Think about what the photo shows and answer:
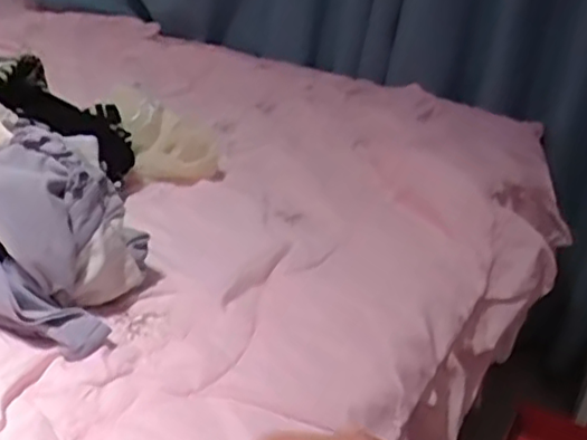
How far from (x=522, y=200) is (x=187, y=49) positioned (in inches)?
29.22

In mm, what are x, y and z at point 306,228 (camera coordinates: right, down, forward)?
(15, 9, 796)

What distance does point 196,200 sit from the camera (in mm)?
818

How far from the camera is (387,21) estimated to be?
5.321ft

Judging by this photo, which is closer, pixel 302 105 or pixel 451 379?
pixel 451 379

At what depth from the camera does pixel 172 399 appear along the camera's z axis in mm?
504

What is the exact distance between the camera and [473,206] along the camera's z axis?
0.79 metres

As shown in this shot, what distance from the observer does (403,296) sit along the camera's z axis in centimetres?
68.5

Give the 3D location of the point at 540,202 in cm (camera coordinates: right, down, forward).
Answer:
(34.6, -2.4, 101.7)

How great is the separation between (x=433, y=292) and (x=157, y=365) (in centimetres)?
29.2

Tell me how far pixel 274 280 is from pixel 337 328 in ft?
0.31

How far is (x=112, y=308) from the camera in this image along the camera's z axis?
1.938 ft

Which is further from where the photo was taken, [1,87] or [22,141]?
[1,87]

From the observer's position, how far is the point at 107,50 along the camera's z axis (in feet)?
4.75

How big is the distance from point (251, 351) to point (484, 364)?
262 millimetres

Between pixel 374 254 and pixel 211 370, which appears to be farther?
pixel 374 254

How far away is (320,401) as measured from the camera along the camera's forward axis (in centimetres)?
53.5

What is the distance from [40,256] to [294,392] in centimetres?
22.0

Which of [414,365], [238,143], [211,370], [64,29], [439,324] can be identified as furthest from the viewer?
[64,29]

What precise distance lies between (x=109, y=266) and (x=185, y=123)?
356mm

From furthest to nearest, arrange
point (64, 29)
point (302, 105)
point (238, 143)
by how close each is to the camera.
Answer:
point (64, 29) → point (302, 105) → point (238, 143)

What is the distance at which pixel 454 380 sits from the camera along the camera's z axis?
0.66m

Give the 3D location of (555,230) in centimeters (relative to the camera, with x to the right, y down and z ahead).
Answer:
(38.6, 1.6, 107.2)
